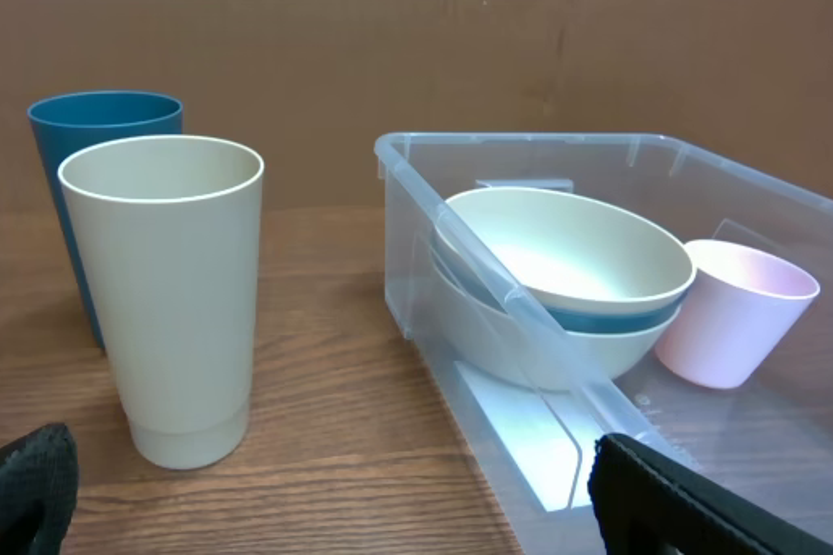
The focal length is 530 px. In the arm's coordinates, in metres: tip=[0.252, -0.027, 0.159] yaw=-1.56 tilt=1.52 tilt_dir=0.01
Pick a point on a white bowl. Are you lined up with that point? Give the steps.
White bowl: at (597, 261)
Spot straight below the gripper: below the image
Offset right in the image: about 0.208 m
Offset up in the image: about 0.289 m
Image right, in the arm's axes = (cos(yaw), sin(yaw)) = (cos(-1.56), sin(-1.56)) = (0.011, -1.000)
Image up, in the arm's axes = (-sin(yaw), cos(yaw)) = (1.000, 0.011)
Move = offset right * image right + offset up * image up = 0.208 * (0.011, -1.000) + 0.289 * (1.000, 0.011) = (0.291, -0.205) m
Goal = tip + move = (0.252, -0.027) + (0.291, -0.205) = (0.543, -0.232) m
Length of the move = sqrt(0.291^2 + (-0.205)^2) = 0.356 m
Lined up (within 0.02 m)? 0.356 >= 0.02, so no
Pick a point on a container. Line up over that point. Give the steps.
Container: at (762, 434)
Spot straight below the gripper: below the image
Offset right in the image: about 0.287 m
Offset up in the image: about 0.175 m
Image right, in the arm's axes = (cos(yaw), sin(yaw)) = (cos(-1.56), sin(-1.56)) = (0.011, -1.000)
Image up, in the arm's axes = (-sin(yaw), cos(yaw)) = (1.000, 0.011)
Move = offset right * image right + offset up * image up = 0.287 * (0.011, -1.000) + 0.175 * (1.000, 0.011) = (0.178, -0.285) m
Goal = tip + move = (0.252, -0.027) + (0.178, -0.285) = (0.430, -0.312) m
Length of the move = sqrt(0.178^2 + (-0.285)^2) = 0.336 m
Lined up before the move (within 0.02 m)? 0.336 >= 0.02, so no
